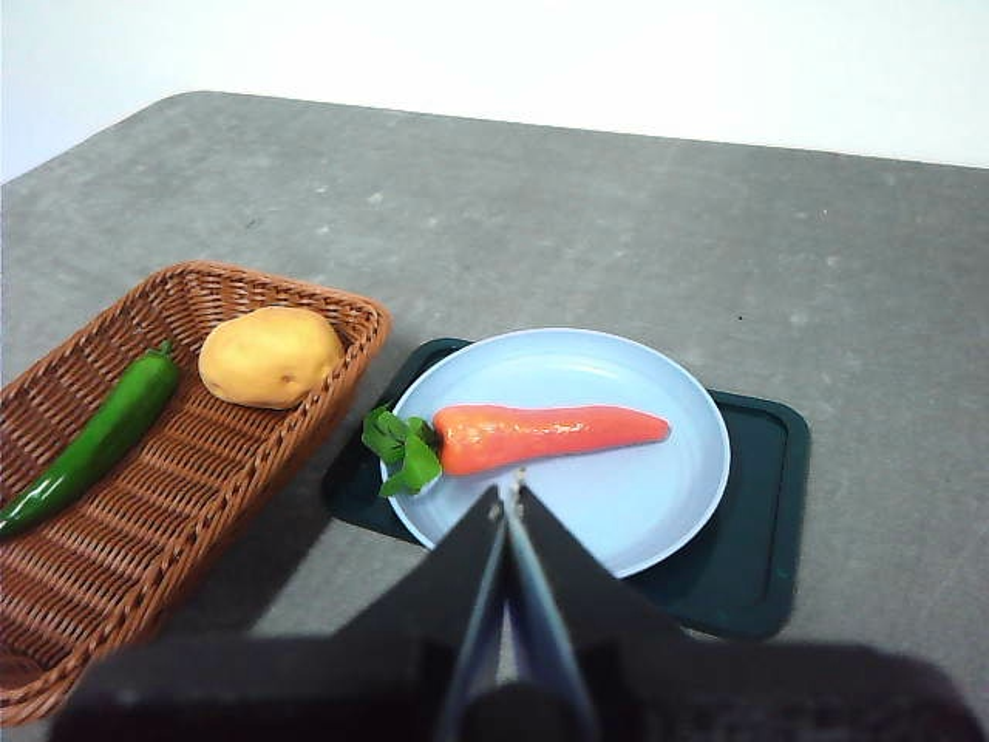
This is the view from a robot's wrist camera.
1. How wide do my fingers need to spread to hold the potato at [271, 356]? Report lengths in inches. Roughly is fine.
3 in
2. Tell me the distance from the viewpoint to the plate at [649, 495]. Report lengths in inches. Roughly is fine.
15 in
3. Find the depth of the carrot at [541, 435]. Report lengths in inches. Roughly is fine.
16 in
